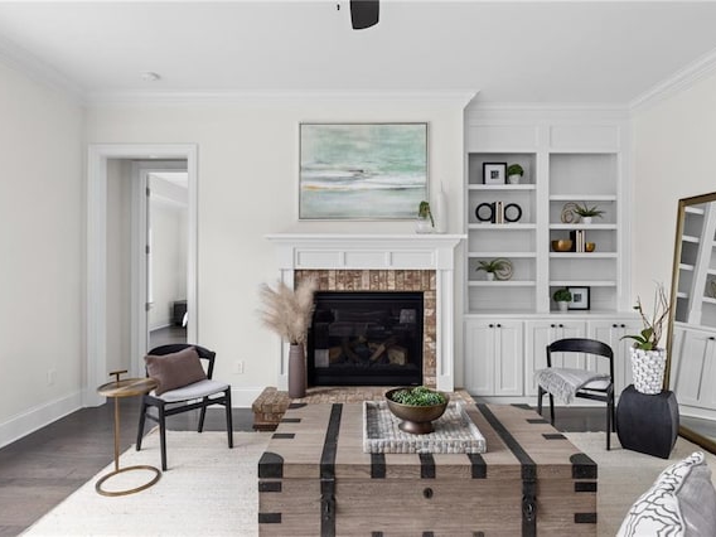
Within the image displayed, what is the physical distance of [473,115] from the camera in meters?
4.41

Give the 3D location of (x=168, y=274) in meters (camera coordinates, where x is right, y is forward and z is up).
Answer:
(-3.10, 7.61, -0.09)

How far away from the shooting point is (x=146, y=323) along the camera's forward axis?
483 centimetres

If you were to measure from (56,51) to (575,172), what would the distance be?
455 centimetres

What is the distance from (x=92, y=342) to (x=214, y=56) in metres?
2.65

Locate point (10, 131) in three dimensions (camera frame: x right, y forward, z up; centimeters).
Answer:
(-244, 324, 96)

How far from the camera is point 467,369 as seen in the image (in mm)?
4211

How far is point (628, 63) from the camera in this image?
11.6 ft

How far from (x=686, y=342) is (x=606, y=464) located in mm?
1214

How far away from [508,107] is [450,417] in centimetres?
314

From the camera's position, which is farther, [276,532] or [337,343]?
[337,343]

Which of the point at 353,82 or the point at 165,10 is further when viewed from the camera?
the point at 353,82

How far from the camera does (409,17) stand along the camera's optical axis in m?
2.85

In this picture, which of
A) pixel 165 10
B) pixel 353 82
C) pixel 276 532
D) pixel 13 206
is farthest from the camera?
pixel 353 82

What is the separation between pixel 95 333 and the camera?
4105 millimetres

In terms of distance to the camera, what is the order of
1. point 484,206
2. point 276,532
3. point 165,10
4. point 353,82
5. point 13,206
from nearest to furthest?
point 276,532 → point 165,10 → point 13,206 → point 353,82 → point 484,206

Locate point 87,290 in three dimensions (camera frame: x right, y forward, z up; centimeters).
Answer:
(-238, 408, -19)

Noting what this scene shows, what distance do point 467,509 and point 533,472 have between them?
31 centimetres

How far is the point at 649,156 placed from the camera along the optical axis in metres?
4.17

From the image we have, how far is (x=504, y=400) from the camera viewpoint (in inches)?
166

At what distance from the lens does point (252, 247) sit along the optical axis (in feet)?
13.5

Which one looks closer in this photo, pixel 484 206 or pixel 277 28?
pixel 277 28

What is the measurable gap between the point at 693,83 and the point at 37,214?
16.7 feet
